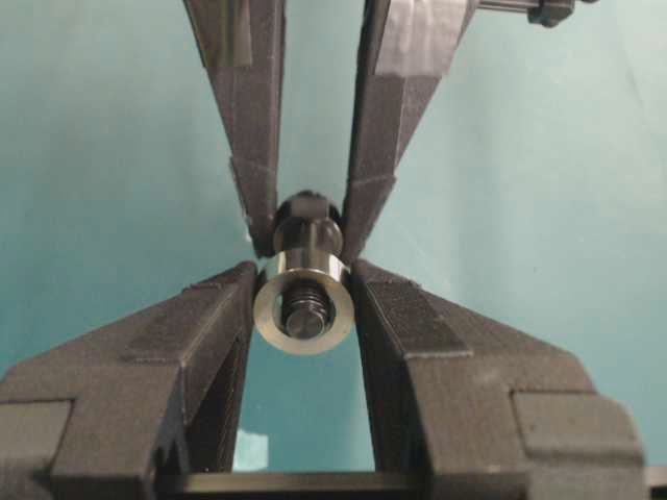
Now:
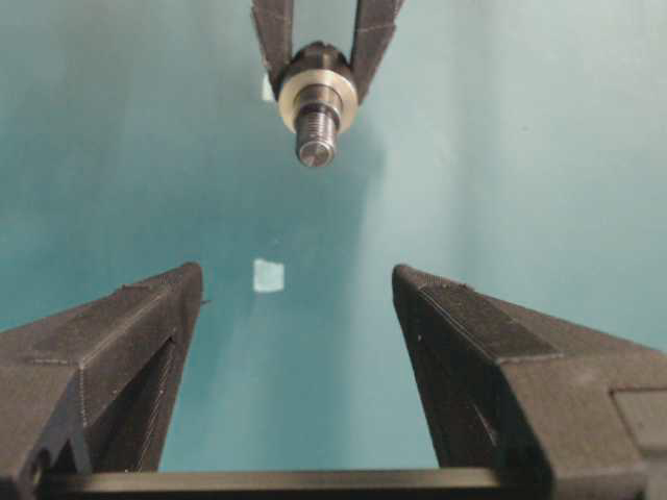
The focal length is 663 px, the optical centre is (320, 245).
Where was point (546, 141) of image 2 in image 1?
[556, 279]
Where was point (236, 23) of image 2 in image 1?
[217, 152]
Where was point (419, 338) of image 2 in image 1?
on the gripper
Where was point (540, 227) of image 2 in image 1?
hidden
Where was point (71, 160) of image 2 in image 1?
[27, 306]
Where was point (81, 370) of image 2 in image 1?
on the gripper
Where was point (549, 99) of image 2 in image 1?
[557, 232]
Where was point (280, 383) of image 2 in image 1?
out of view
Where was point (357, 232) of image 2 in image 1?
[351, 386]
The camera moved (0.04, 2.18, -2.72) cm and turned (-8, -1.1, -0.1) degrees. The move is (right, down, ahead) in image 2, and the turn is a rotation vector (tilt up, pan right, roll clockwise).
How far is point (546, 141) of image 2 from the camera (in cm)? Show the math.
In image 1: (556, 279)
Lens distortion: small
Without the rotation = (556, 279) rotated by (8, 1.1, 0.1) degrees = (571, 187)
Parallax in y = 187 − 141 = 46 px
Pixels from centre = 187 − 245 = -58 px
Depth = (focal length × move down − pixels from centre × move ahead) ÷ parallax = (663 × 2.18 − (-58) × (-2.72)) ÷ 46 = (1445.34 − 157.76) ÷ 46 = 1287.58 ÷ 46 = 28.0 cm
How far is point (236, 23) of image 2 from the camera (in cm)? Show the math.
In image 1: (217, 152)
Lens distortion: small
Without the rotation = (217, 152) rotated by (8, 1.1, 0.1) degrees = (227, 55)
Parallax in y = 55 − 23 = 32 px
Pixels from centre = 55 − 245 = -190 px
Depth = (focal length × move down − pixels from centre × move ahead) ÷ parallax = (663 × 2.18 − (-190) × (-2.72)) ÷ 32 = (1445.34 − 516.8) ÷ 32 = 928.54 ÷ 32 = 29.0 cm
